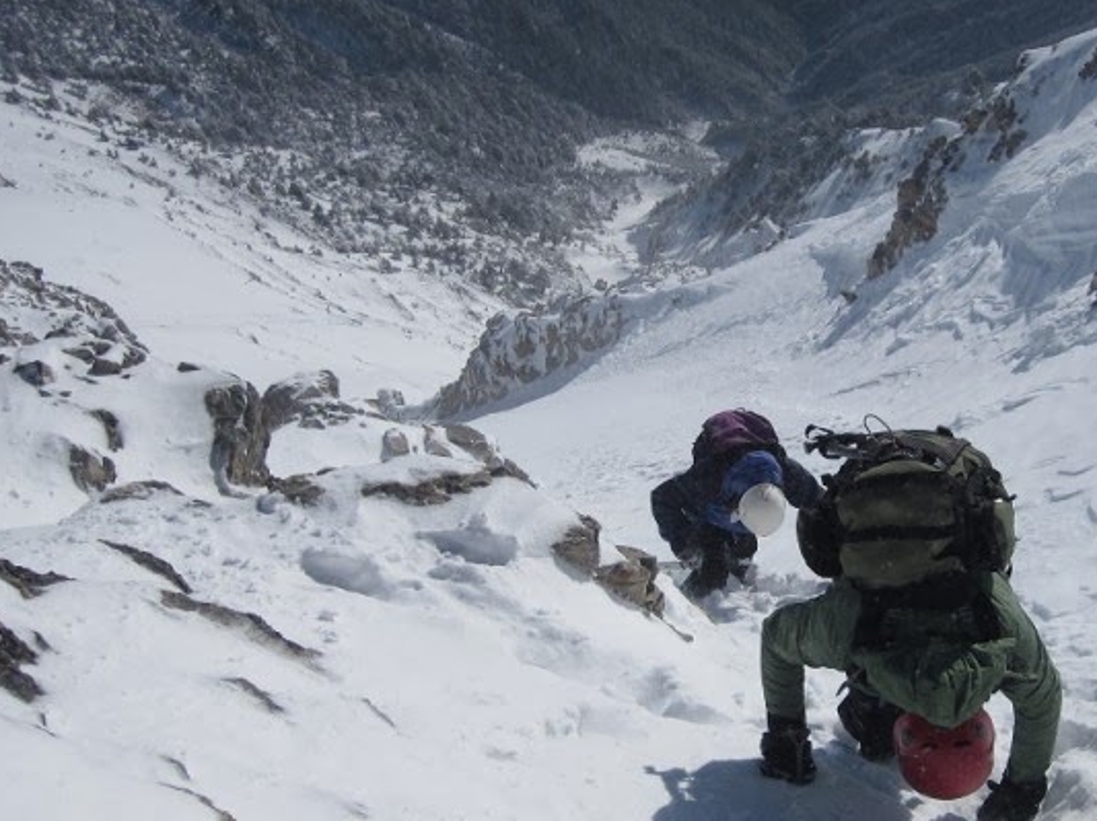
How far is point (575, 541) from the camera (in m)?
5.812
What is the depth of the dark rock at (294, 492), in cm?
588.3
